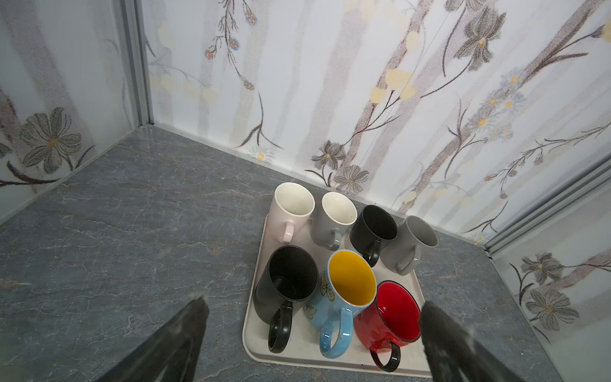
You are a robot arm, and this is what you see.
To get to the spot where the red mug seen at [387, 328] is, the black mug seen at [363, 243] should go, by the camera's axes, 0.2 centimeters to the right, 8.7 centimeters down and 12.8 centimeters back.
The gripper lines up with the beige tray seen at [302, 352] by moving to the left.
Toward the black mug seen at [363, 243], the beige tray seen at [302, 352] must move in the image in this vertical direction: up.
